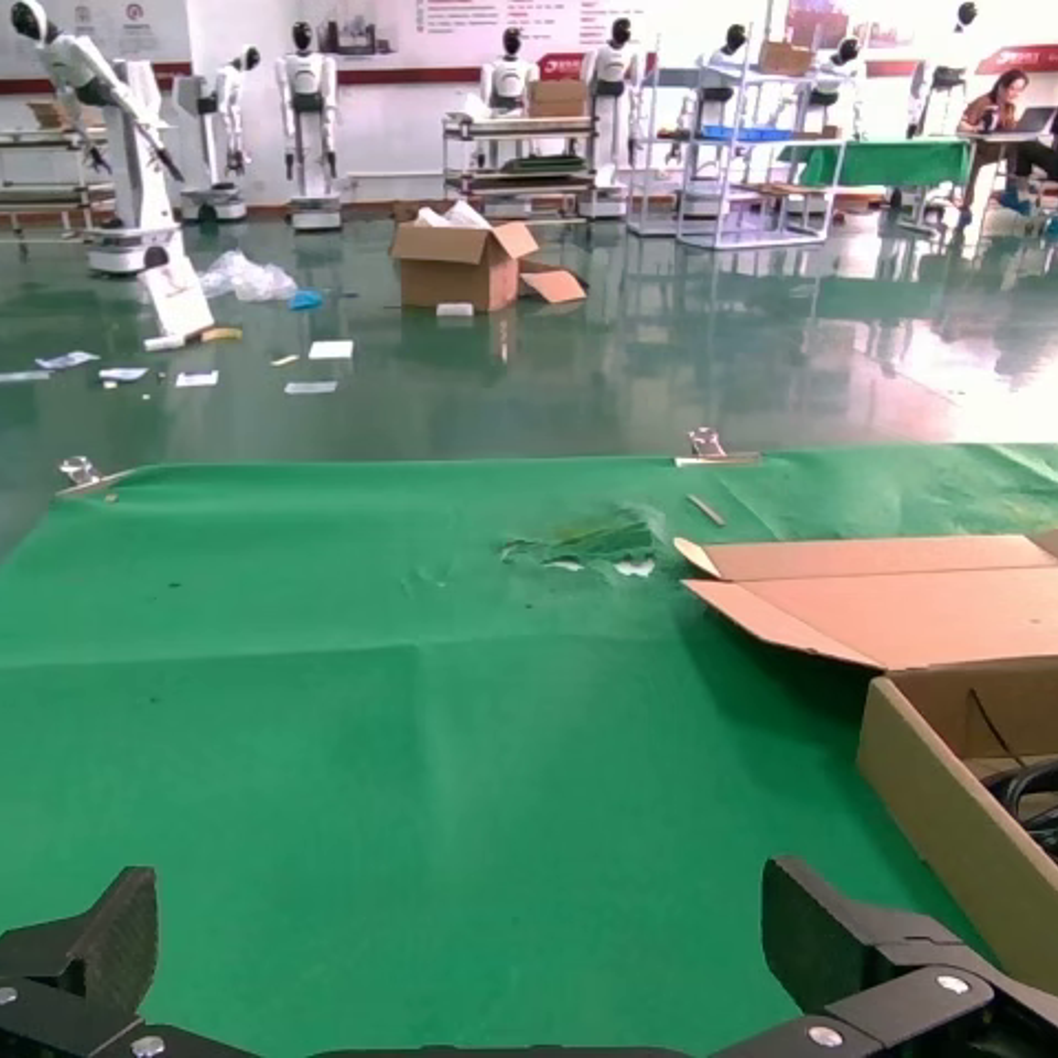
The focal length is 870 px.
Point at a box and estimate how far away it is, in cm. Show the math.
Position in the image: (552, 98)
Opposite edges: (530, 99), (587, 99)
Size in the image = 587 - 530 = 57 px
Actual size ~ 32.4 cm
Distance = focal length * actual size / size in the image = 870 * 32.4 / 57 = 494.5 cm
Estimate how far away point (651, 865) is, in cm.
37.4
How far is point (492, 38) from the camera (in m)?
5.19
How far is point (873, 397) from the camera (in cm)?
297.7
